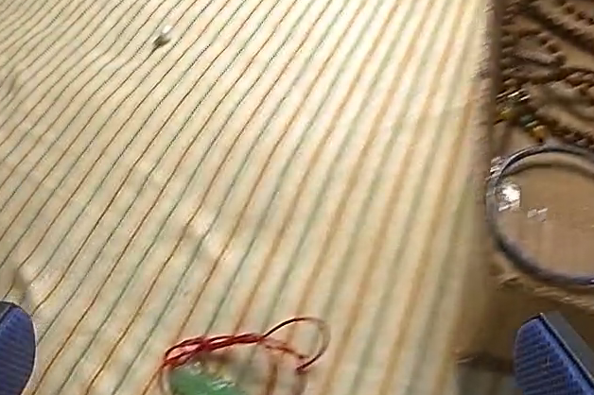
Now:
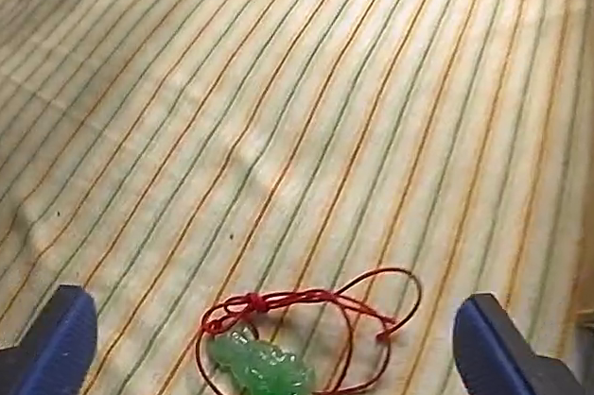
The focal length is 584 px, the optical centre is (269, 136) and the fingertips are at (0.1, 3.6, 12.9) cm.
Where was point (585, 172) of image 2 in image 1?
[467, 242]
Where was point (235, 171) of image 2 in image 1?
[189, 243]
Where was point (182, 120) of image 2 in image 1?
[147, 201]
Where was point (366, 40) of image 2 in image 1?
[296, 133]
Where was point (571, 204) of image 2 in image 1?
[455, 267]
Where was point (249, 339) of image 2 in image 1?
[199, 371]
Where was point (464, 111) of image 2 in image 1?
[373, 193]
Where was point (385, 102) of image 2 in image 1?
[309, 186]
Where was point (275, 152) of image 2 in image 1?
[221, 228]
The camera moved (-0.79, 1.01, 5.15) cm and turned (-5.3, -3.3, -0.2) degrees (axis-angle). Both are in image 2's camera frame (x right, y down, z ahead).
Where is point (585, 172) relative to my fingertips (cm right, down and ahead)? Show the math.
Same point in image 1: (467, 242)
Lens distortion: too large to triangulate
Estimated depth ≈ 16.6 cm
Right of the camera ≈ 10.0 cm
Down from the camera ≈ 1.1 cm
From the fingertips = (right, down, depth) - fingertips = (10.0, 1.1, 16.6) - (0.1, 3.6, 12.9) = (9.9, -2.5, 3.7) cm
Between the fingers? no
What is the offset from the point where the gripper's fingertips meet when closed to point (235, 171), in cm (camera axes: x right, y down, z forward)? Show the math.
Same point in image 1: (189, 243)
Lens distortion: too large to triangulate
Estimated depth ≈ 18.2 cm
Right of the camera = (x - centre x) · depth / focal length = (235 - 269) · 18.2 / 584 = -1.1 cm
Down from the camera = (y - centre y) · depth / focal length = (171 - 136) · 18.2 / 584 = 1.1 cm
From the fingertips = (right, down, depth) - fingertips = (-1.1, 1.1, 18.2) - (0.1, 3.6, 12.9) = (-1.2, -2.5, 5.3) cm
Between the fingers? no
